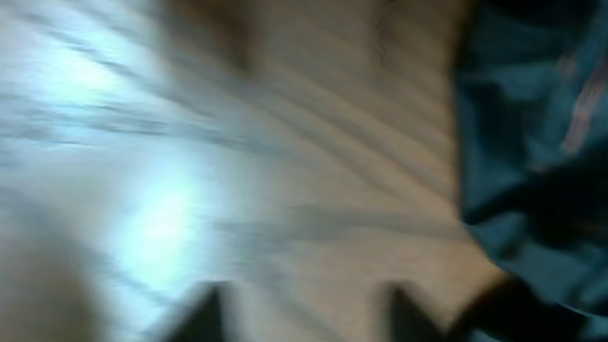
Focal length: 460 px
Between pixel (569, 214) and pixel (219, 163), what's the distance? Use centimetres. Tell me briefly.
roughly 13.0 centimeters

Nearer to camera: pixel (181, 226), or pixel (569, 214)? Tell me briefly.
Pixel (181, 226) is in front.

the depth at pixel (301, 40)? Use centimetres. Tell me briefly.
Pixel (301, 40) sits about 12.2 centimeters away.

Compute the depth of pixel (51, 99) in camera coordinates. Use centimetres. Tell me briefly.
Depth: 11.8 centimeters.

Could you estimate how far pixel (36, 324) is from the camera? Use centimetres. Tell me briefly.
Roughly 15.5 centimeters.

I want to know how far pixel (181, 226) is from pixel (238, 113). Use centimetres. Tell me briefly.
My estimate is 4.2 centimeters.

